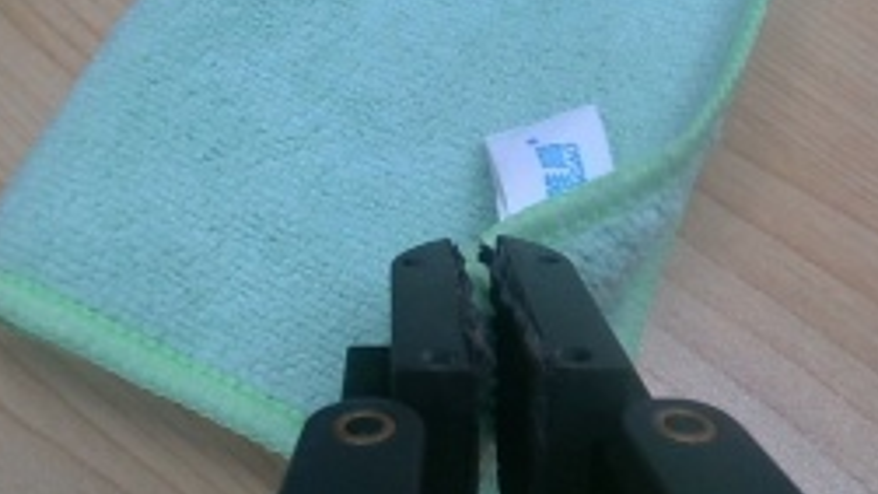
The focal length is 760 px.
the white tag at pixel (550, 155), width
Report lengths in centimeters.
2.1 centimeters
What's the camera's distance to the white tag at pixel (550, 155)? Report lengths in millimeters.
132 millimeters
